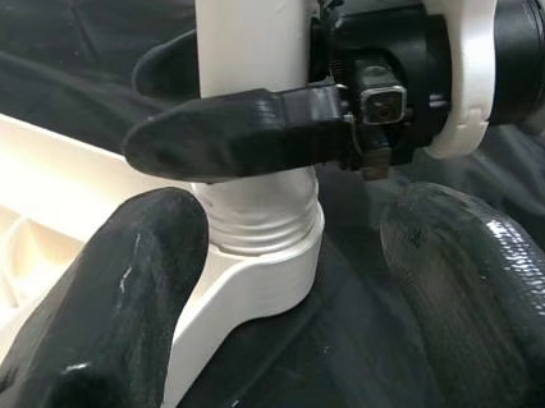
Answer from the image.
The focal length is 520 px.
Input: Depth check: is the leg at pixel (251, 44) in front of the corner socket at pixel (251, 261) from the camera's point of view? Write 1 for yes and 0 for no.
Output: 1
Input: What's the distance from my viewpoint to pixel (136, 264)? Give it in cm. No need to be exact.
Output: 7 cm
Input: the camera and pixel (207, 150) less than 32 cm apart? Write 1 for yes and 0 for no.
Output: 1
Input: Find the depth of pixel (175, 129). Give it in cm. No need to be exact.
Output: 14 cm
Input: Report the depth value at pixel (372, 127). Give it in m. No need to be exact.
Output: 0.15 m
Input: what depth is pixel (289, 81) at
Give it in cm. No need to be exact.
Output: 16 cm
